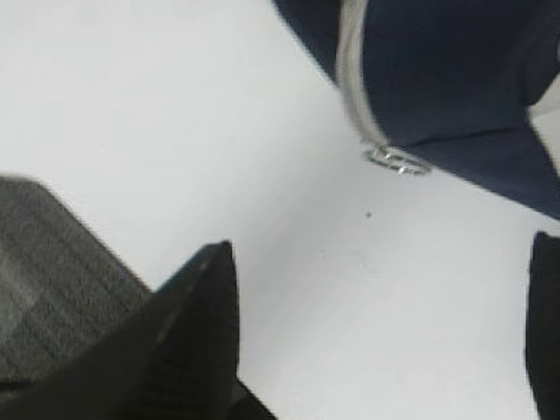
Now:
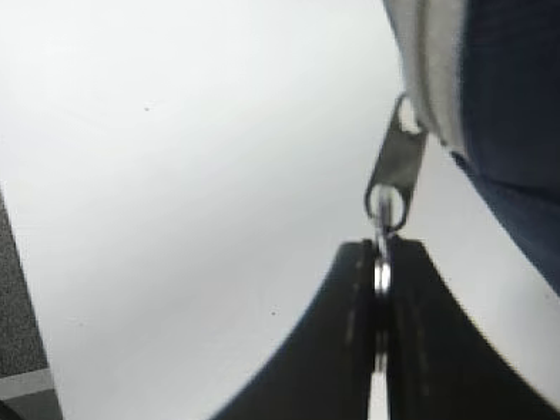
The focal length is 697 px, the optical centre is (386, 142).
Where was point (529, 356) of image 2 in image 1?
[497, 234]
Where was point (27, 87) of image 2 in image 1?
[111, 189]
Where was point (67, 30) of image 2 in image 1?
[121, 141]
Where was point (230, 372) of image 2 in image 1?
[329, 310]
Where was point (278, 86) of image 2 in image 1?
[286, 130]
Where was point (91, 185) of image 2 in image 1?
[188, 236]
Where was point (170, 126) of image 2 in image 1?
[224, 180]
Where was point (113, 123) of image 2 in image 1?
[184, 191]
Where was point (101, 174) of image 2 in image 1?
[192, 226]
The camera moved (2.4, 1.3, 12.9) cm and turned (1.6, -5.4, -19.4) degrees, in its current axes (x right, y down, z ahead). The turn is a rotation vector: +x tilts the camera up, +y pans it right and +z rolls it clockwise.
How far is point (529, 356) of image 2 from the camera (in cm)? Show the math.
Match in image 1: (497, 234)
Lens distortion: small
With the camera's turn undone = (497, 234) rotated by (-1.6, 5.4, 19.4) degrees = (524, 299)
Disparity in y = 299 - 356 = -57 px
Pixels from centre = 299 - 142 = 157 px
Depth = (focal length × move down - pixels from centre × move ahead) / disparity = (697 × 1.3 - 157 × 12.9) / (-57) = (906.1 - 2025.3) / (-57) = -1119.2 / (-57) = 19.6 cm
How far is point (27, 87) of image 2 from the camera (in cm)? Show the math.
Match in image 1: (111, 189)
Lens distortion: small
With the camera's turn undone = (111, 189) rotated by (-1.6, 5.4, 19.4) degrees = (180, 126)
Disparity in x = 180 - 27 = 153 px
Pixels from centre = 180 - 386 = -206 px
Depth = (focal length × move right - pixels from centre × move ahead) / disparity = (697 × 2.4 - (-206) × 12.9) / 153 = (1672.8 - (-2657.4)) / 153 = 4330.2 / 153 = 28.3 cm
